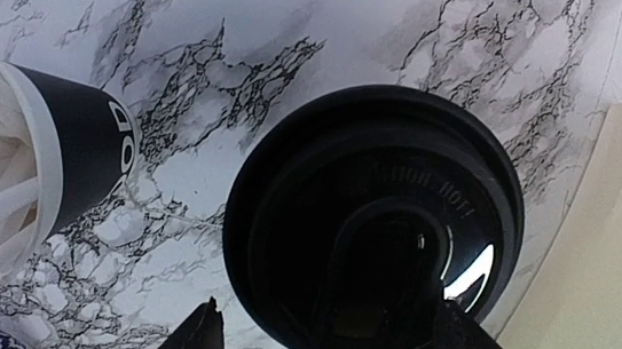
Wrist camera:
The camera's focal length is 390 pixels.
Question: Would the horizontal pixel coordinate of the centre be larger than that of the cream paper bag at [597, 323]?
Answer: no

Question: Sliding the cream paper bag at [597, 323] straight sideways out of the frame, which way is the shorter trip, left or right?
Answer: right

